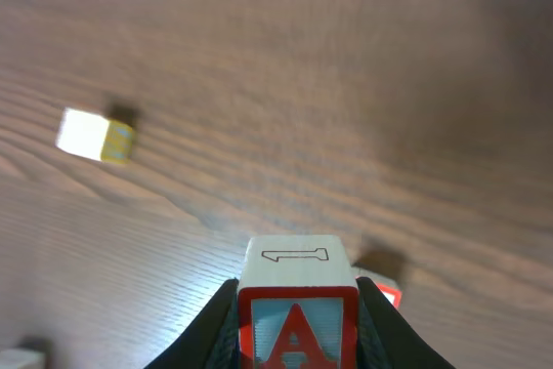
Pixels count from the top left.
open gripper how much for the cube located at (x=94, y=137) in inches?
1.2
Find the depth of the cube located at (x=94, y=137). Measure in inches.
9.1
distance the block located at (x=297, y=297) and the cube located at (x=94, y=137)
Measure in inches.
8.6
